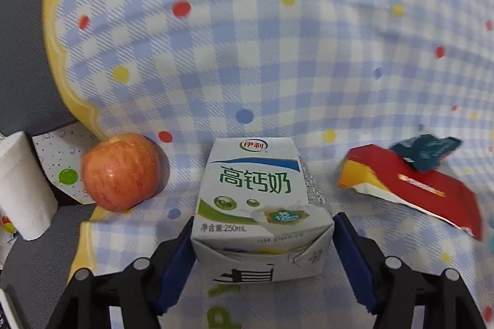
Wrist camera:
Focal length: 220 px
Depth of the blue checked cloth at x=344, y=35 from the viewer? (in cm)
14.8 cm

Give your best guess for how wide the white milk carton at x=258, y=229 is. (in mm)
68 mm

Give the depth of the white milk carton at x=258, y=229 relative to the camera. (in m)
0.101 m

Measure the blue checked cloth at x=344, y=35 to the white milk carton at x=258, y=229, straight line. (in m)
0.155 m

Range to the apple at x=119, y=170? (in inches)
5.9 in

